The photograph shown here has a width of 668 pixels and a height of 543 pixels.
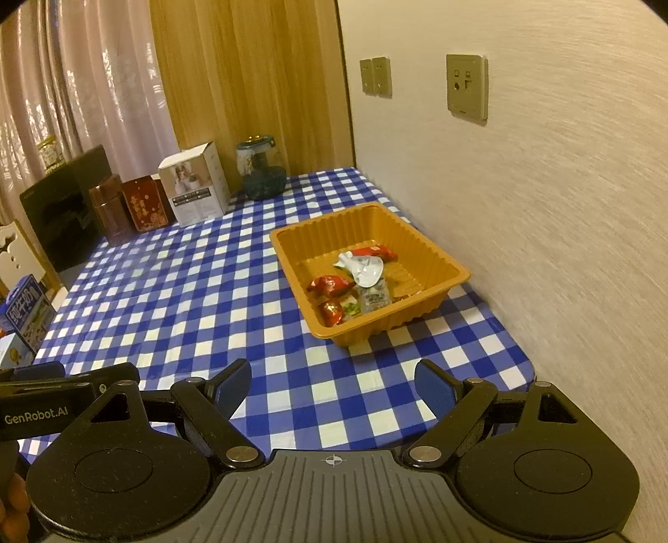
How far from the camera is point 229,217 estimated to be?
0.756 m

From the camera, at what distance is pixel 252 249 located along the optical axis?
2.038 ft

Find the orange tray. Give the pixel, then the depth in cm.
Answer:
(442,259), 41.1 cm

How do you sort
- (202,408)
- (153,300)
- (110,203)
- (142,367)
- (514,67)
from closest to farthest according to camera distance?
1. (202,408)
2. (514,67)
3. (142,367)
4. (153,300)
5. (110,203)

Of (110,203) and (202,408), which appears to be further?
(110,203)

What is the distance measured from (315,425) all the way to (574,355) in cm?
29.4

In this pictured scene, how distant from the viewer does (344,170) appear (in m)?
0.897

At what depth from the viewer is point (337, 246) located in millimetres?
567

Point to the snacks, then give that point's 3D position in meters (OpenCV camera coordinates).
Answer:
[330,285], at (-0.003, -0.004, 0.444)

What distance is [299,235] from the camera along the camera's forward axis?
21.18 inches

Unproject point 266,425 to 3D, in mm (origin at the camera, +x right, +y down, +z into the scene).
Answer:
(-74, 152, 322)

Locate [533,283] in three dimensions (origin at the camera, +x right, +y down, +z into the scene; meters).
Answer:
(0.234, -0.006, 0.310)

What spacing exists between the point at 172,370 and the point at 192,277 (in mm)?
232

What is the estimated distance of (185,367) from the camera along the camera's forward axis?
400mm

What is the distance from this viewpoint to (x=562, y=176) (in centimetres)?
22.4

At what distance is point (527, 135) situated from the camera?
250mm

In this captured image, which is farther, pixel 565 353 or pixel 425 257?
pixel 425 257

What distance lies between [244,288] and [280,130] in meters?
0.529

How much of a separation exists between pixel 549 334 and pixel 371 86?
0.617 m
